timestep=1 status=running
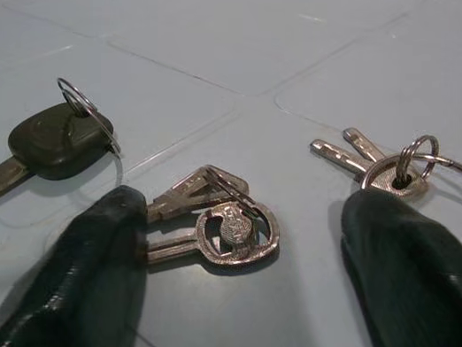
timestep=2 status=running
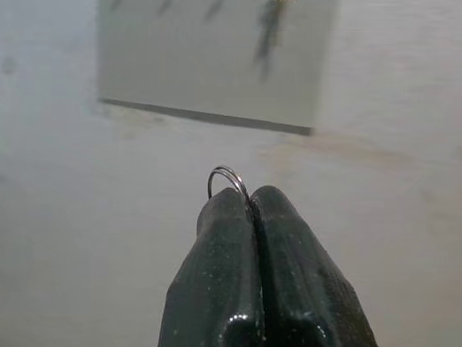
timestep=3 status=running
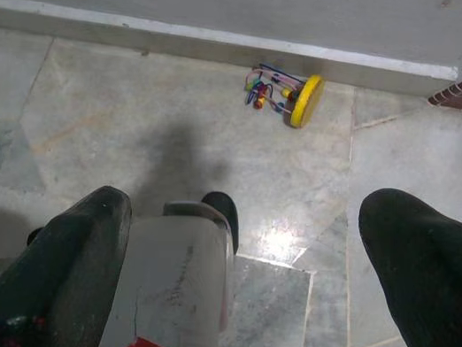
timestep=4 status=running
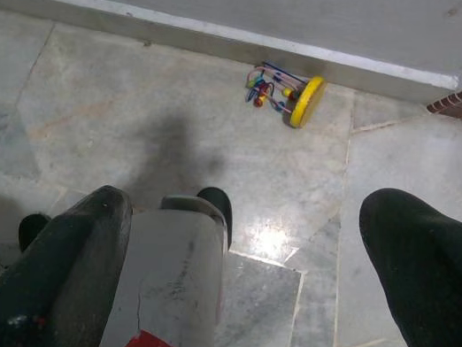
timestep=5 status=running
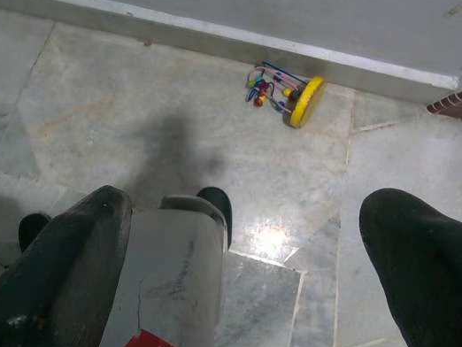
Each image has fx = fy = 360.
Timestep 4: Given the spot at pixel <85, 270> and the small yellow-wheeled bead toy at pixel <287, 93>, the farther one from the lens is the small yellow-wheeled bead toy at pixel <287, 93>.
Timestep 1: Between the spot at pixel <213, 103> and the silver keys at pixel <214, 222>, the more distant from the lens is the spot at pixel <213, 103>.
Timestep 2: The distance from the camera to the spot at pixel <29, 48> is 504 mm.
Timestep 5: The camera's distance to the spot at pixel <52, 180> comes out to 628 mm.
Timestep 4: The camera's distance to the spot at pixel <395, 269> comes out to 85 mm.
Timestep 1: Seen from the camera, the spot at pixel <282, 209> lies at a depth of 116 mm.
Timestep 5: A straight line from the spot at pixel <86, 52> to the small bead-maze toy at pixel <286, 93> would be 366 mm long.
